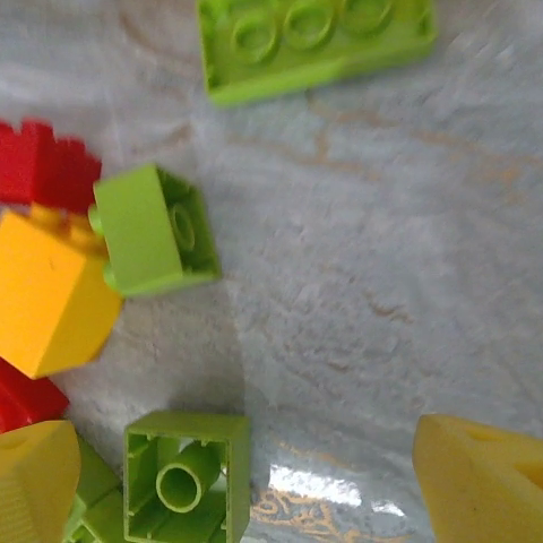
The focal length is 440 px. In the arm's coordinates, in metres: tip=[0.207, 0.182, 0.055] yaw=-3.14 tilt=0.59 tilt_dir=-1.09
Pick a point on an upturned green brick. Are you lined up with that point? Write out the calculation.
Upturned green brick: pixel (186, 481)
Where the gripper would land: (287, 397)
Error right in the picture ~ -0.028 m
Error up in the picture ~ -0.023 m
Picture right, in the arm's axes = (cos(yaw), sin(yaw)) = (cos(-3.14), sin(-3.14)) = (-1.000, -0.002)
Picture up, in the arm's axes = (-sin(yaw), cos(yaw)) = (0.002, -1.000)
Move = error right * picture right + error up * picture up = -0.028 * (-1.000, -0.002) + (-0.023) * (0.002, -1.000) = (0.028, 0.023) m
New position = tip + move = (0.207, 0.182) + (0.028, 0.023) = (0.235, 0.205) m
Distance to move = sqrt(0.028**2 + 0.023**2) = 0.036 m
Lined up (within 0.02 m)? 0.036 >= 0.02, so no
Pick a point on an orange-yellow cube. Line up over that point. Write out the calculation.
Orange-yellow cube: pixel (42, 294)
Where the gripper would land: (287, 397)
Error right in the picture ~ -0.061 m
Error up in the picture ~ 0.032 m
Picture right, in the arm's axes = (cos(yaw), sin(yaw)) = (cos(-3.14), sin(-3.14)) = (-1.000, -0.002)
Picture up, in the arm's axes = (-sin(yaw), cos(yaw)) = (0.002, -1.000)
Move = error right * picture right + error up * picture up = -0.061 * (-1.000, -0.002) + 0.032 * (0.002, -1.000) = (0.061, -0.032) m
New position = tip + move = (0.207, 0.182) + (0.061, -0.032) = (0.268, 0.150) m
Distance to move = sqrt(0.061**2 + (-0.032)**2) = 0.069 m
Already lined up (within 0.02 m)? 0.069 >= 0.02, so no
